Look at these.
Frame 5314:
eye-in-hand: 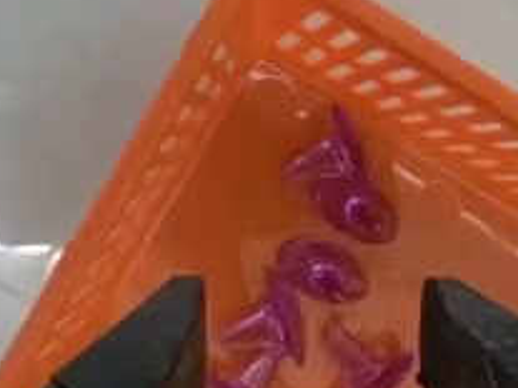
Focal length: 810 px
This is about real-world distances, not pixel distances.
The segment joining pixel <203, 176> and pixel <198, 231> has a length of 0.5 inches.
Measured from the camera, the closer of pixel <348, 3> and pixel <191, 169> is pixel <348, 3>.
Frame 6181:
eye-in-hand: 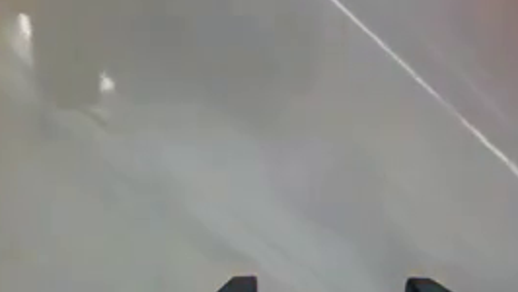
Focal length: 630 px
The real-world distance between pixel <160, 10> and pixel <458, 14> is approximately 4.1 inches.
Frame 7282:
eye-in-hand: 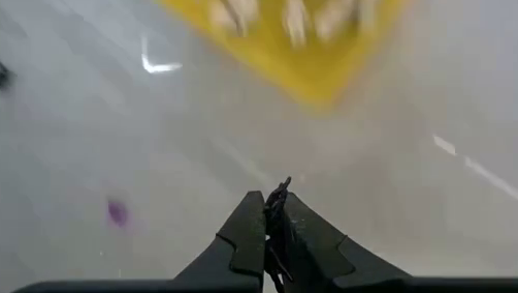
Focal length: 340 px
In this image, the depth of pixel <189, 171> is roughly 10.1 inches.
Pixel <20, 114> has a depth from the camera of 12.3 inches.
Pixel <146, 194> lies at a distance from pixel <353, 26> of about 7.7 inches.
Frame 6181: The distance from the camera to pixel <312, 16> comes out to 8.7 inches.
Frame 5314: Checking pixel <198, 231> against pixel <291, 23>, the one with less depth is pixel <291, 23>.
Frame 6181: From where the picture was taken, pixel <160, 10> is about 8.4 inches away.
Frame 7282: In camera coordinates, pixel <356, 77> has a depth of 8.9 inches.
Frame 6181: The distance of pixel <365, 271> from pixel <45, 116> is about 5.2 inches.
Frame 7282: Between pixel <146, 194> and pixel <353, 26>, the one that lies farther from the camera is pixel <146, 194>.
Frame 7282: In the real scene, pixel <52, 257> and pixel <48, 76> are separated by 6.5 inches, point to point.
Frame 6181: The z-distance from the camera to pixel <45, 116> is 8.5 inches.
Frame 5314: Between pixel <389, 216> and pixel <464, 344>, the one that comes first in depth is pixel <464, 344>.
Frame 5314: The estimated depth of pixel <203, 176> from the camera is 7.9 inches.
